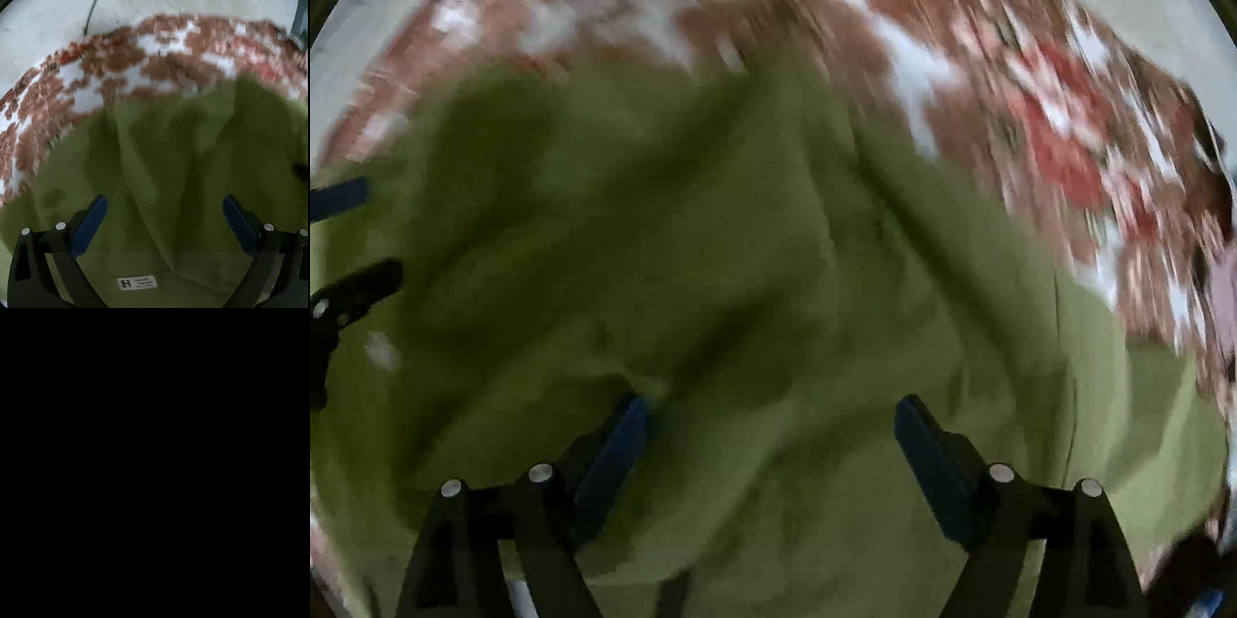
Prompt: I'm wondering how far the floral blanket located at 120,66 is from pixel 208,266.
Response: 44.8 centimeters

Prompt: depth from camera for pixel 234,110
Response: 17.9 centimeters

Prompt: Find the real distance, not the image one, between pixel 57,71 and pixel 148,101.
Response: 36.7 centimeters

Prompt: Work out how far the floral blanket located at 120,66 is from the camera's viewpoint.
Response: 33.3 centimeters

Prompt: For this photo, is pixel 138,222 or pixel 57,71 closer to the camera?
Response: pixel 138,222

